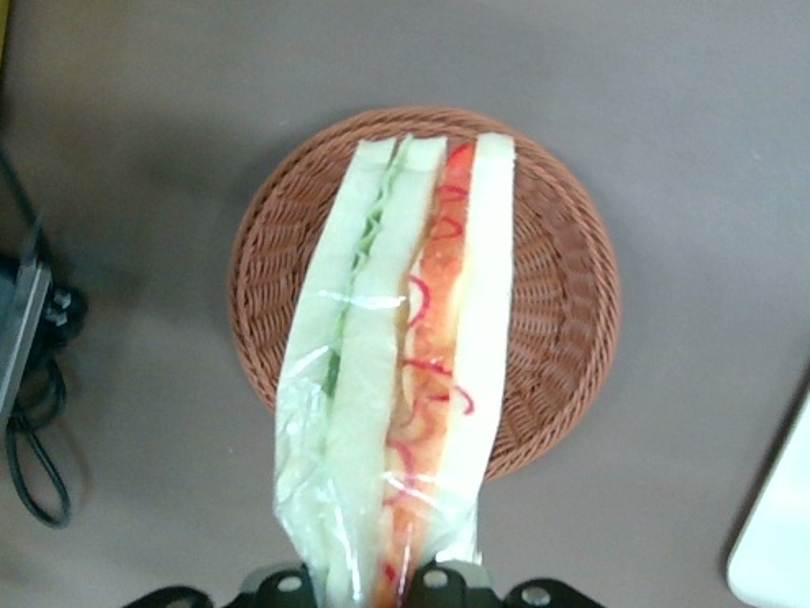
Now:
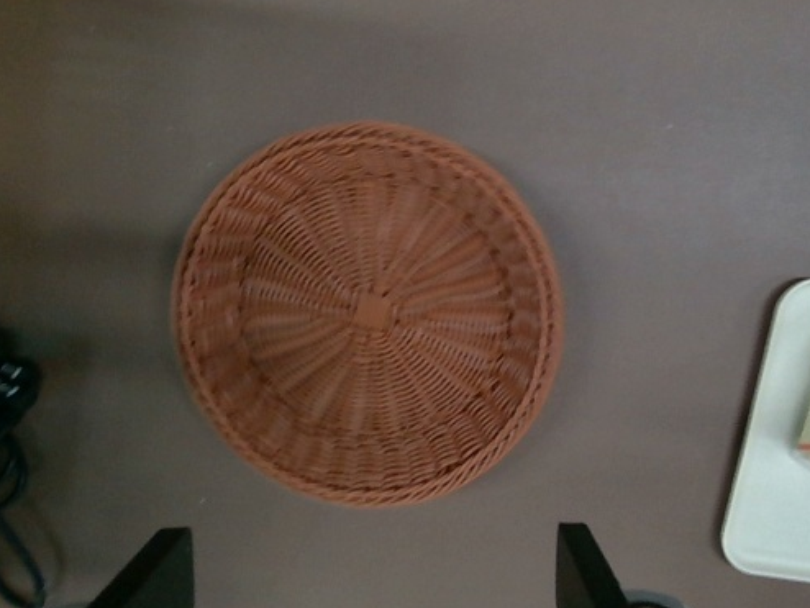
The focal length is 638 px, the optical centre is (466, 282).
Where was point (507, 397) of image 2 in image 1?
[547, 401]
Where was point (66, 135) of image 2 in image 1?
[143, 71]
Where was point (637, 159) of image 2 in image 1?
[716, 184]
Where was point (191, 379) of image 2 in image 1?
[240, 337]
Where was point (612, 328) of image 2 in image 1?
[659, 348]
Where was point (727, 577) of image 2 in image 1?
[726, 603]
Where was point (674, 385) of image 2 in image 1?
[710, 413]
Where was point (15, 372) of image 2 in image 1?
[67, 302]
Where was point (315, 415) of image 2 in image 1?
hidden
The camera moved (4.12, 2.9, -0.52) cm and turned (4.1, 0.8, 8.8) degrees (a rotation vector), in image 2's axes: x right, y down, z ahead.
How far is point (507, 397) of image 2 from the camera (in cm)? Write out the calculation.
In image 1: (547, 401)
Lens distortion: small
With the camera's turn undone = (547, 401) rotated by (-4.1, -0.8, -8.8) degrees = (560, 435)
Shift in x = 560 - 507 = 53 px
Pixels from centre = 560 - 466 = 94 px
Depth = (focal length * move right - pixels from centre * move ahead) / shift = (638 * 4.12 - 94 * (-0.52)) / 53 = (2628.56 - (-48.88)) / 53 = 2677.44 / 53 = 50.5 cm
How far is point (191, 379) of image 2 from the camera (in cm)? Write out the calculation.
In image 1: (240, 337)
Lens distortion: small
With the camera's turn undone = (240, 337) rotated by (-4.1, -0.8, -8.8) degrees = (242, 419)
Shift in x = 242 - 191 = 51 px
Pixels from centre = 242 - 466 = -224 px
Depth = (focal length * move right - pixels from centre * move ahead) / shift = (638 * 4.12 - (-224) * (-0.52)) / 51 = (2628.56 - 116.48) / 51 = 2512.08 / 51 = 49.3 cm
